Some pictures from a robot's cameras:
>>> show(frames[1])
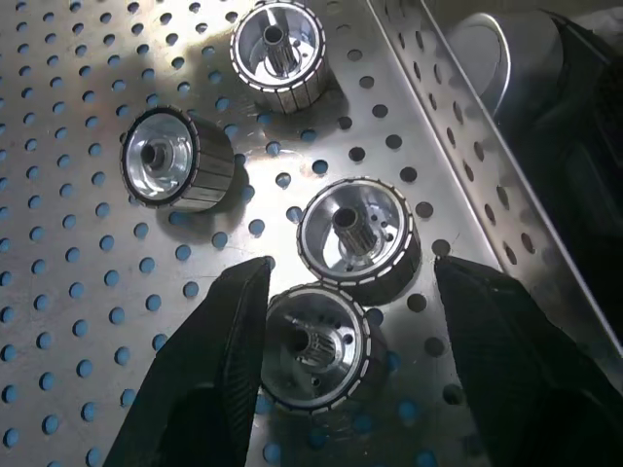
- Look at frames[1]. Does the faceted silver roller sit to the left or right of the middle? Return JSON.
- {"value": "left"}
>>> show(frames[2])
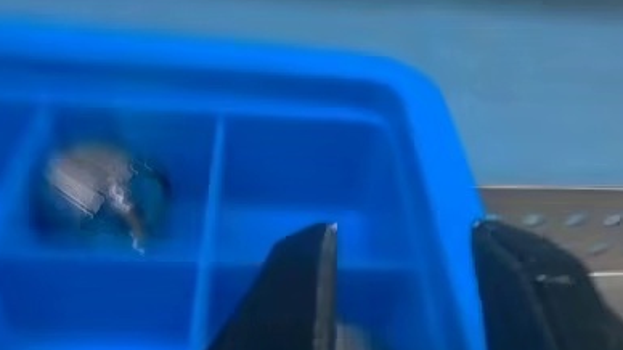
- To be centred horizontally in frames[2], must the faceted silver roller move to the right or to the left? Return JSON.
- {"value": "right"}
